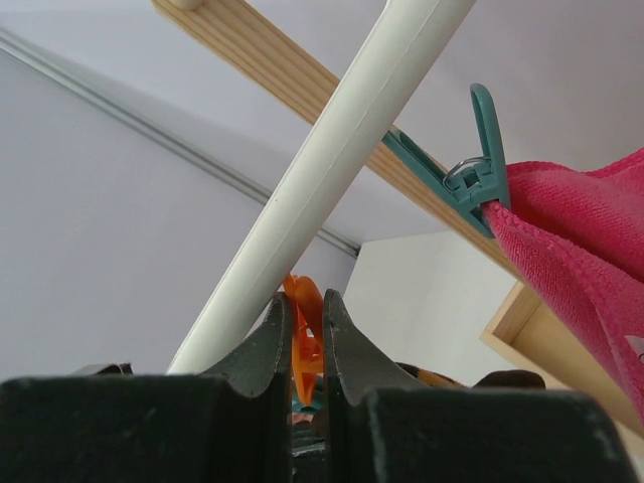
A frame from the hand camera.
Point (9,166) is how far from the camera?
722 mm

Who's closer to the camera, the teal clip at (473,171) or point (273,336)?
Point (273,336)

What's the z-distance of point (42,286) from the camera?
735 mm

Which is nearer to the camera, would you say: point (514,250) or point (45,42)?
Point (514,250)

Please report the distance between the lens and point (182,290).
859 mm

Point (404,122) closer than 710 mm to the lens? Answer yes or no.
Yes

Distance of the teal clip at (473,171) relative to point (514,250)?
30 mm

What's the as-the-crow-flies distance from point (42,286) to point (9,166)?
230 mm

